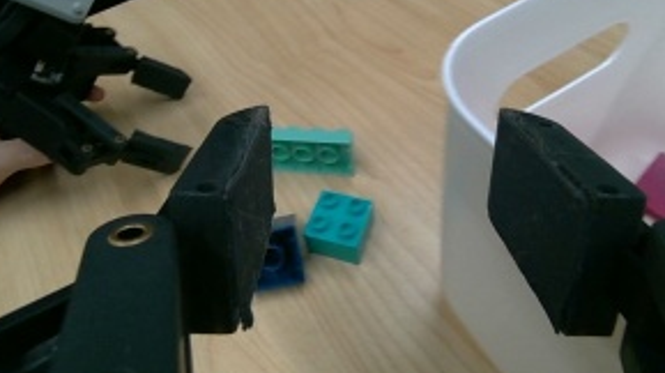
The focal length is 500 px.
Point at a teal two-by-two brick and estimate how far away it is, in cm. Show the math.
Position in the image: (341, 217)
Edge pixels: (330, 257), (347, 195)
Size in pixels = sqrt((347 - 330)^2 + (257 - 195)^2) = 64 px
Real size ≈ 3.6 cm
Depth = focal length * real size / size in pixels = 500 * 3.6 / 64 = 28.1 cm
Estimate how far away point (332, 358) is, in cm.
24.6
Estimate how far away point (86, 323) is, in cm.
5.3
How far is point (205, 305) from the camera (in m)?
0.077
